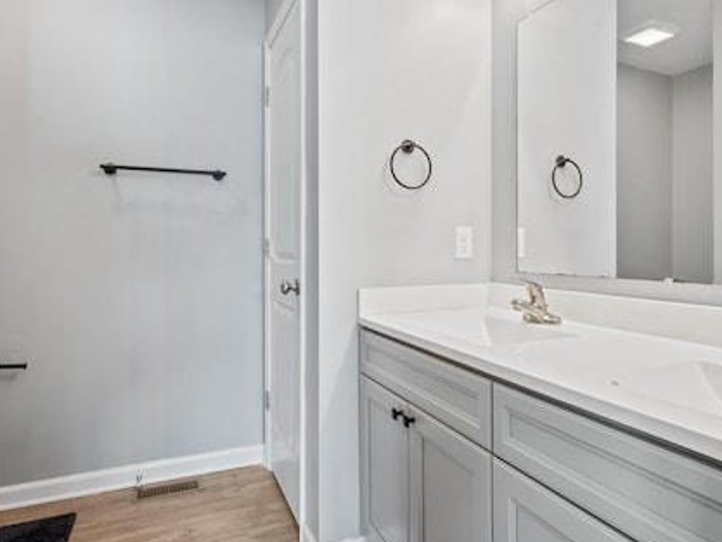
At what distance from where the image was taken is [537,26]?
1.70m

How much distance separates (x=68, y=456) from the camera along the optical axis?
2.40m

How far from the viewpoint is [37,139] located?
7.55 feet

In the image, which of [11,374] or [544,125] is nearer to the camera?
[544,125]

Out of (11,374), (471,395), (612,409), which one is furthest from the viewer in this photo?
(11,374)

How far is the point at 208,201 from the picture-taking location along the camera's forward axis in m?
2.57

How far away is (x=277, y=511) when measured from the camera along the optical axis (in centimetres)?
222

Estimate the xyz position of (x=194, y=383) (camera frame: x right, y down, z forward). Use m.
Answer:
(-0.81, 0.55, 2.58)

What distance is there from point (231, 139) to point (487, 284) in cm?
151

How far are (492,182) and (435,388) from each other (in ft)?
3.25

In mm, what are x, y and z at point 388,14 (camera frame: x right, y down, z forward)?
(103, -922, 1752)

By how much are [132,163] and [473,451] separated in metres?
2.08

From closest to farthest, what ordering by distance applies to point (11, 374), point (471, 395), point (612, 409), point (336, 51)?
point (612, 409) < point (471, 395) < point (336, 51) < point (11, 374)

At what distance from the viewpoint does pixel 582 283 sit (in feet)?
5.20

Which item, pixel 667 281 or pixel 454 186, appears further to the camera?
pixel 454 186

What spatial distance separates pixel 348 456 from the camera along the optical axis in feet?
5.84

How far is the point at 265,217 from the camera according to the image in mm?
2636

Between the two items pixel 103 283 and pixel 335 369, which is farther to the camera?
pixel 103 283

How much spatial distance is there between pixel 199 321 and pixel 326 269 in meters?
1.13

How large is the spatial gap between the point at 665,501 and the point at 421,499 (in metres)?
0.78

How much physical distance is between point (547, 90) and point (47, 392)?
8.02ft

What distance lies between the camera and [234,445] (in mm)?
2663

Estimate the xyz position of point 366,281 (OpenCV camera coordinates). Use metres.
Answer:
(0.02, 0.03, 1.77)
